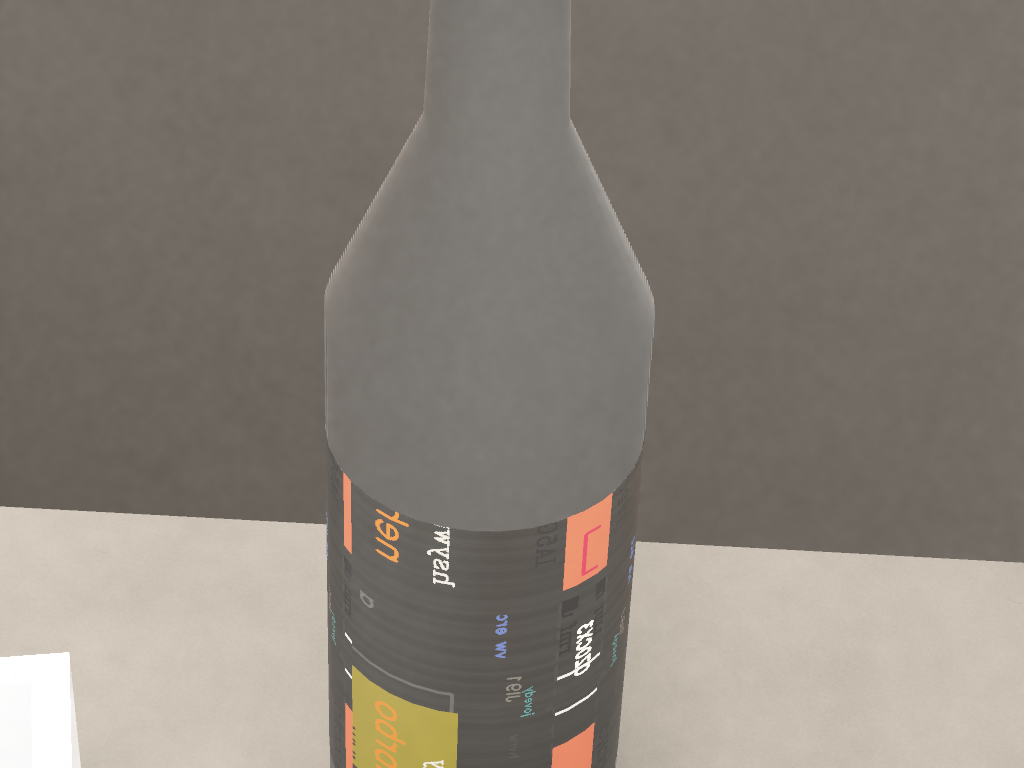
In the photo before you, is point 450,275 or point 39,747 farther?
point 39,747

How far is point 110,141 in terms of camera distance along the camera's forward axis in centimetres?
108.9

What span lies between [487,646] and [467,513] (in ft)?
0.14

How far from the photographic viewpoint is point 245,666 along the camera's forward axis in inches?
31.19

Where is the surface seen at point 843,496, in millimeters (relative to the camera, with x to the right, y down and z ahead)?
(145, 49, 1195)

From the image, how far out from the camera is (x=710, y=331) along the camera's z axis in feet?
3.73

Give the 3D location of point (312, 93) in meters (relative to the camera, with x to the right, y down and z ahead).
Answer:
(-0.078, -0.114, 1.070)

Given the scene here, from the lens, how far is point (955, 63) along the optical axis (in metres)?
1.05

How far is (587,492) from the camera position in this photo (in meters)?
0.62

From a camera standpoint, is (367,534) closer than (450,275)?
No

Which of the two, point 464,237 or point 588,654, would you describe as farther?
point 588,654

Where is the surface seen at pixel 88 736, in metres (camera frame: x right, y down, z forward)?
(-0.119, 0.099, 0.770)

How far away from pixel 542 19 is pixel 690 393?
607 mm

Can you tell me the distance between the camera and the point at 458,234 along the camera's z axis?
587 mm

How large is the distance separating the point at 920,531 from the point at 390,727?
1.883 ft

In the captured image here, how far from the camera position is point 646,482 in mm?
1195

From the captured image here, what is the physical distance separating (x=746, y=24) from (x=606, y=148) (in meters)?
0.08

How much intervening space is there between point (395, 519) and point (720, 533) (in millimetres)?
599

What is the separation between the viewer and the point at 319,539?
2.736 feet

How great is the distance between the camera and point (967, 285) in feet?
3.66
